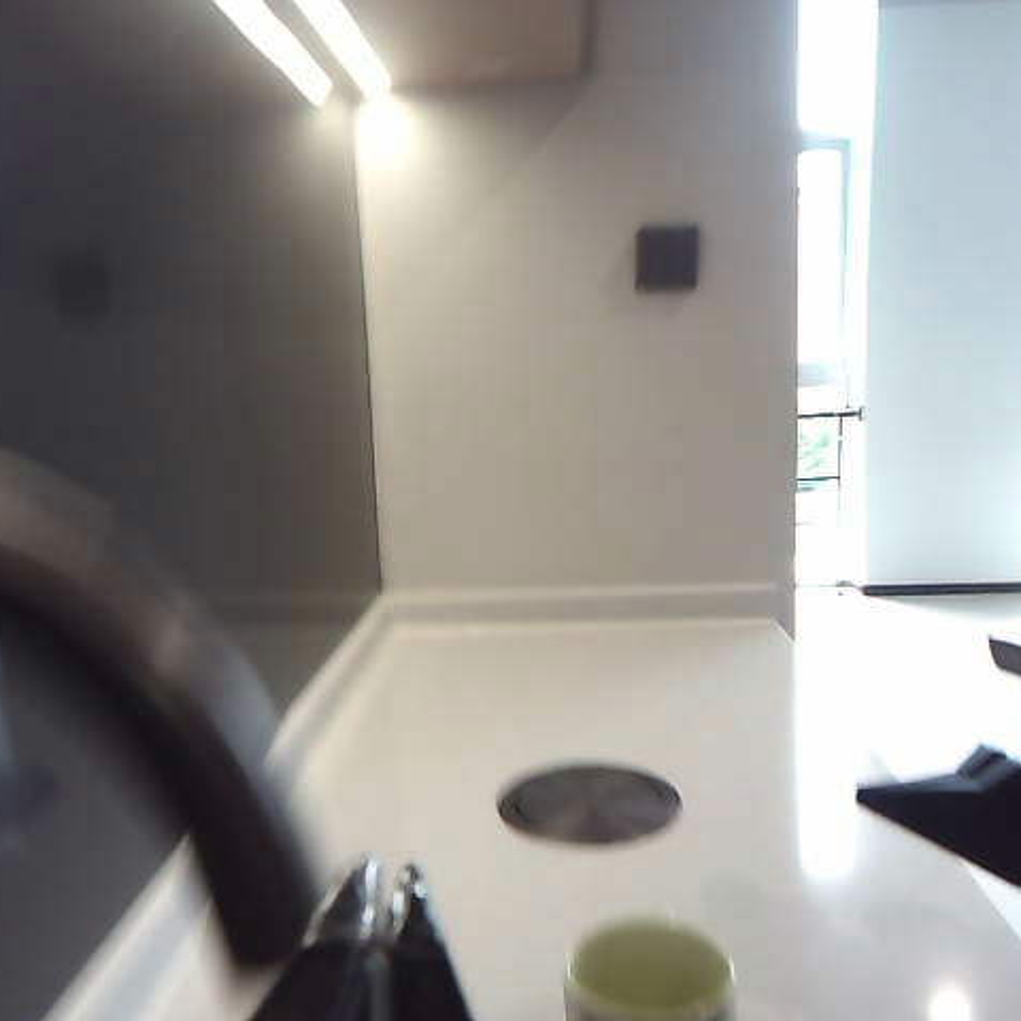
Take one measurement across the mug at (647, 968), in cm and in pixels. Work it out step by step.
Physical size ≈ 8.6 cm
Edge pixels: (568, 968), (732, 968)
Size in pixels = 732 − 568 = 164 px
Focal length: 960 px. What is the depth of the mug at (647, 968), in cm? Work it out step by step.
Distance = focal length × physical size / size in pixels = 960 × 8.6 / 164 = 50.3 cm
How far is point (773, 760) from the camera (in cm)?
94.4
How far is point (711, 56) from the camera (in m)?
1.269
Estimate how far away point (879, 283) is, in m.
3.911
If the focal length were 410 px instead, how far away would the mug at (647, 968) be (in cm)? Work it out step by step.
Distance = focal length × physical size / size in pixels = 410 × 8.6 / 164 = 21.5 cm
